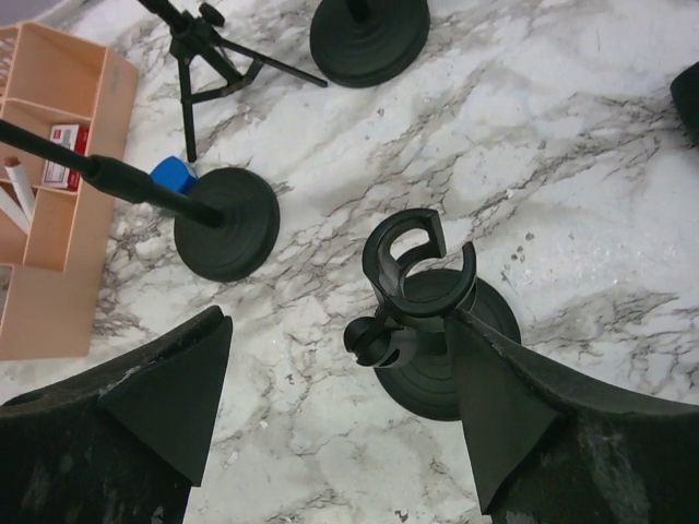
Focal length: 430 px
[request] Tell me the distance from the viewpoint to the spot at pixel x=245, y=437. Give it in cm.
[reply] 37.0 cm
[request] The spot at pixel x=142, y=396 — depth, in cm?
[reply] 8.9 cm
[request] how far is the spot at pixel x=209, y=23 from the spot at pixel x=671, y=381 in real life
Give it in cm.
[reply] 43.5 cm
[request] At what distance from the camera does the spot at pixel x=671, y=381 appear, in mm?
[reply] 279 mm
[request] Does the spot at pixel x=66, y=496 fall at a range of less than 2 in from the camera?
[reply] no
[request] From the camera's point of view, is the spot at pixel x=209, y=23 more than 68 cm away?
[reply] no
